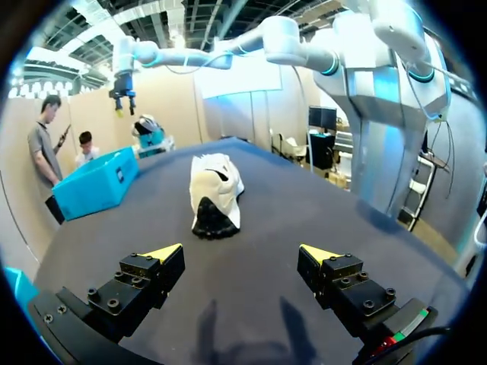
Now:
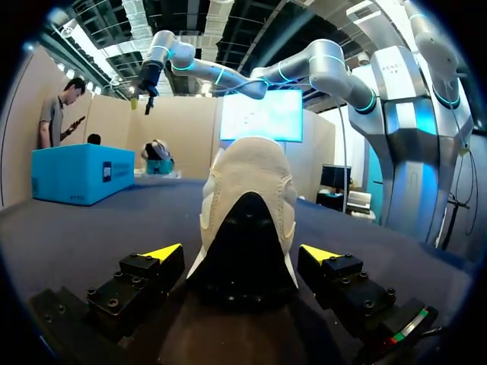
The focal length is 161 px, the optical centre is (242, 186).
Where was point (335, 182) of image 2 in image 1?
[323, 122]
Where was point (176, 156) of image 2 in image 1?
[164, 123]
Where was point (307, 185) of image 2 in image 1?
[295, 128]
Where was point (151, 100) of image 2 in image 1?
[132, 102]
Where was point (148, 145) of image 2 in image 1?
[137, 124]
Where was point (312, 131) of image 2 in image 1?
[292, 76]
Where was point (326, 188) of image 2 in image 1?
[315, 129]
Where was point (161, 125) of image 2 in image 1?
[144, 100]
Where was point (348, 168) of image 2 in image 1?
[334, 109]
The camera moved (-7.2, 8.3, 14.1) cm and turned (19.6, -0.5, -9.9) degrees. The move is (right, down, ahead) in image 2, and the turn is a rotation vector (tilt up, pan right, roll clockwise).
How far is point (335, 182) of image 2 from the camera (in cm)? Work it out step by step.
Match in image 1: (323, 122)
Lens distortion: too large to triangulate
Estimated depth ≈ 225.8 cm
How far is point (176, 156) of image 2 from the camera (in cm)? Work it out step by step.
Match in image 1: (164, 123)
Lens distortion: too large to triangulate
Estimated depth ≈ 223.3 cm
